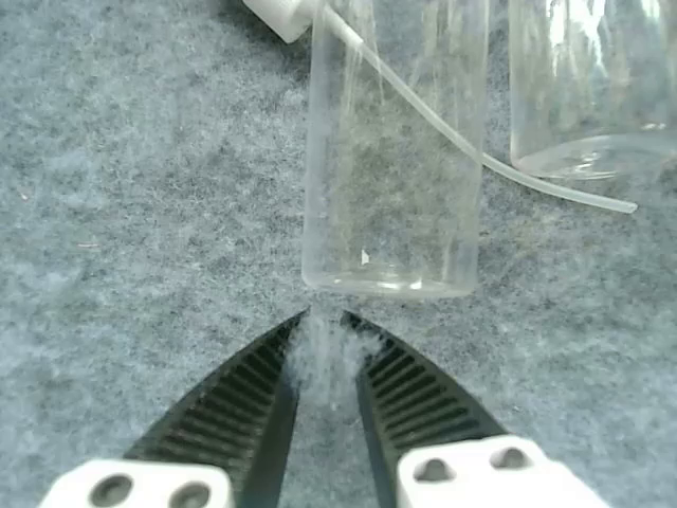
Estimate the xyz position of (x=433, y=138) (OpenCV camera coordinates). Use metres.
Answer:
(0.028, -0.034, 0.140)

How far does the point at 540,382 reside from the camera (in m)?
0.132

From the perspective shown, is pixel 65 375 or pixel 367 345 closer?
pixel 367 345

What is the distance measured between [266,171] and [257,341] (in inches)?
2.05

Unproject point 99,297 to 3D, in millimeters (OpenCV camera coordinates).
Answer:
(-71, 13, 142)

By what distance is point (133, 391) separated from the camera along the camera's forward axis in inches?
5.46

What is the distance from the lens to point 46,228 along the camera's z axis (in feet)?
0.476

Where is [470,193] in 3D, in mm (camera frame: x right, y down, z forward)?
(38, -17, 138)

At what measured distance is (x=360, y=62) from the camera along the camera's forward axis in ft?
0.472

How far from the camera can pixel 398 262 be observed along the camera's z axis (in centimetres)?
13.7

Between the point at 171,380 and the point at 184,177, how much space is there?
0.197 ft

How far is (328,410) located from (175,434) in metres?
0.051

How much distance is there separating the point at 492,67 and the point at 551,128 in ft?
0.082

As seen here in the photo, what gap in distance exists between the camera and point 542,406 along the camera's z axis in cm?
13.2

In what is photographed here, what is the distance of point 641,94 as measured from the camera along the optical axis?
0.451 ft

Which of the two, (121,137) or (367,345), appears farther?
(121,137)

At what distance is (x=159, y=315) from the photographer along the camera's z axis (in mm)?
140

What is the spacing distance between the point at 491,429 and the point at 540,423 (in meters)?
0.052

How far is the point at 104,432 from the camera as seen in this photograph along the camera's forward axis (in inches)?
5.44

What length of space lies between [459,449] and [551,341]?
0.220 ft
